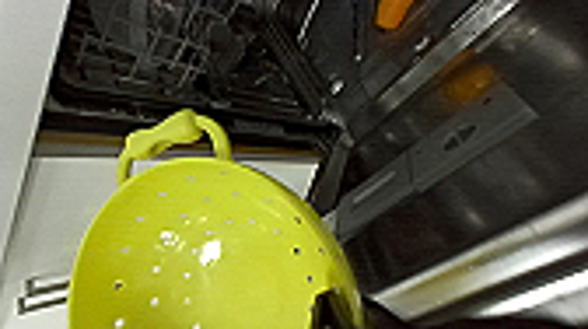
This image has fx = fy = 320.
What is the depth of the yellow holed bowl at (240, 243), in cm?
16.1
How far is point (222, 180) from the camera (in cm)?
15.8
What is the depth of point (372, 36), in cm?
63.7
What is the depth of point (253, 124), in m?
0.565
